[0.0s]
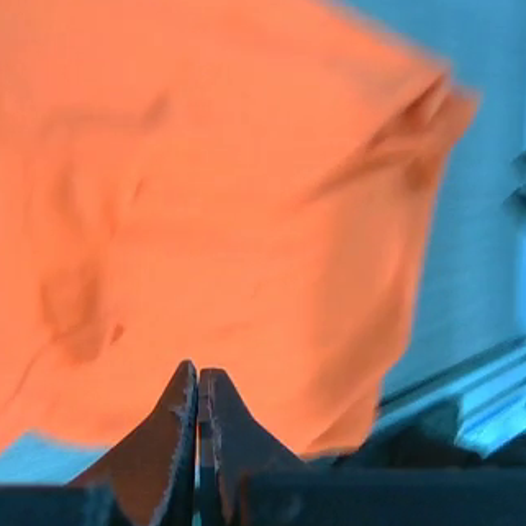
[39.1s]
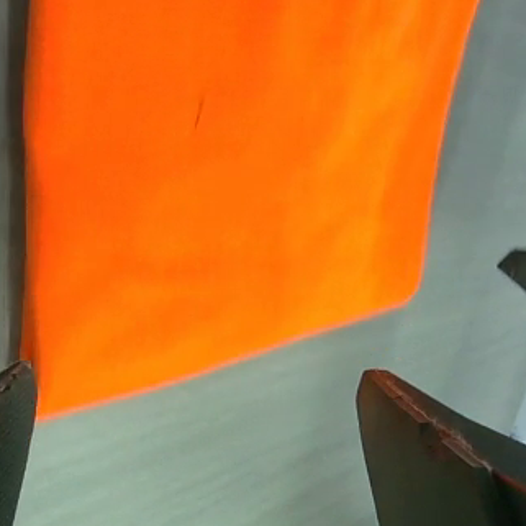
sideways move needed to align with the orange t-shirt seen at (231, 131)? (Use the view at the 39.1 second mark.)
1.0 centimetres to the right

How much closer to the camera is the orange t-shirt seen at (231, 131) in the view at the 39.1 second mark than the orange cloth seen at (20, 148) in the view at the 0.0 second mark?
4.4 centimetres

